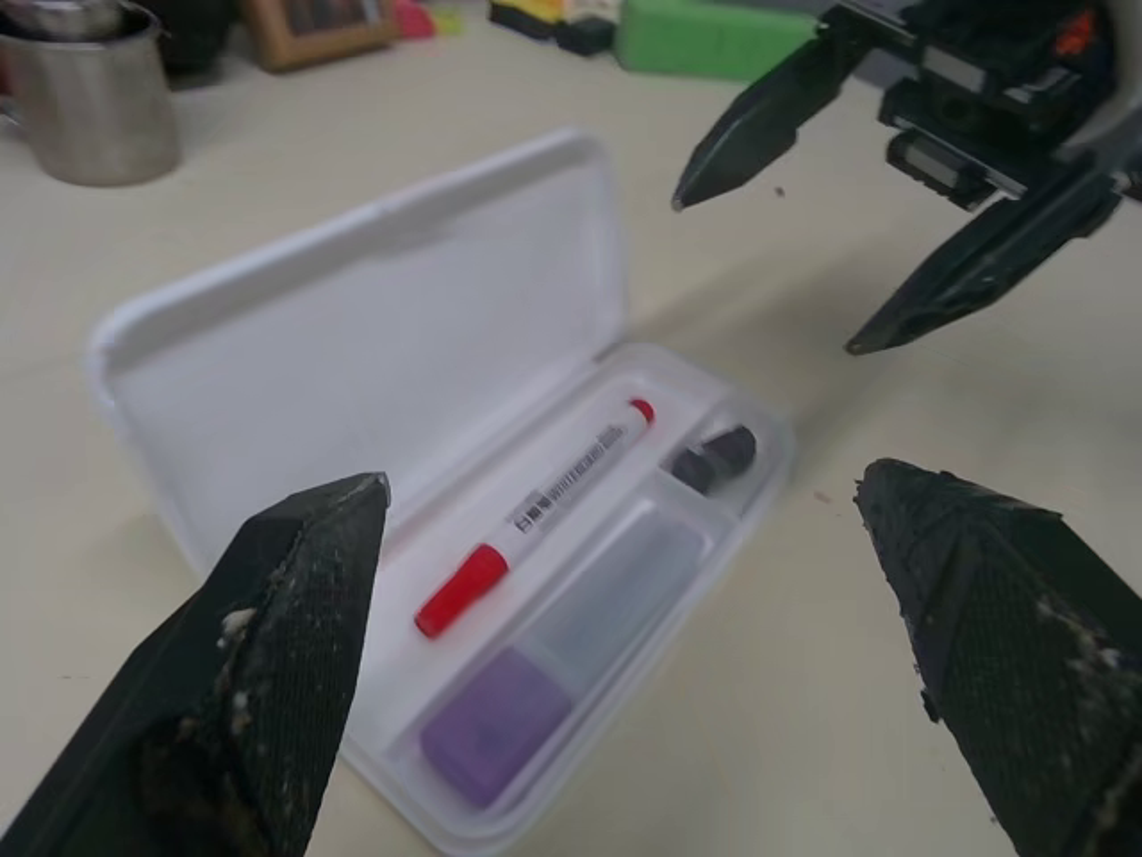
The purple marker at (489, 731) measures 1.0 inches across.
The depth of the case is 9.2 inches.
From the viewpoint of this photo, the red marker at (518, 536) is 9.3 inches away.
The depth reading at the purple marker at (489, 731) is 7.2 inches.
